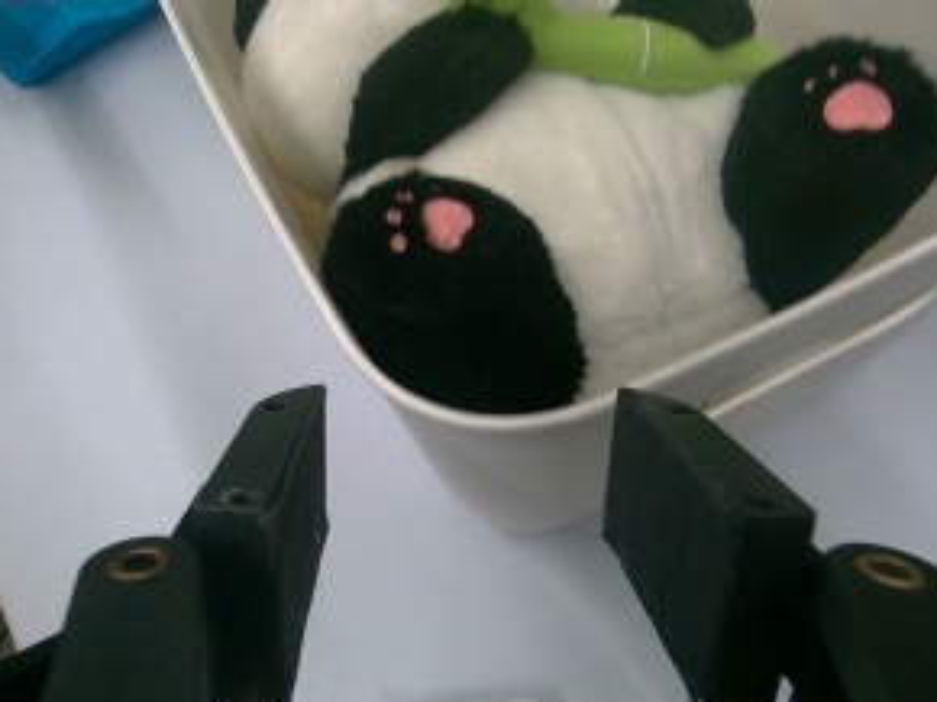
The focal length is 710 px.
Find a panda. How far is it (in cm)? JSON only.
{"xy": [583, 221], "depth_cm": 17.2}
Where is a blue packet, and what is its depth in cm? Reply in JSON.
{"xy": [27, 50], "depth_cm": 36.1}
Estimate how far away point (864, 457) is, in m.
0.243
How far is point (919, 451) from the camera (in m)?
0.241
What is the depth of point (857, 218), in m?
0.164
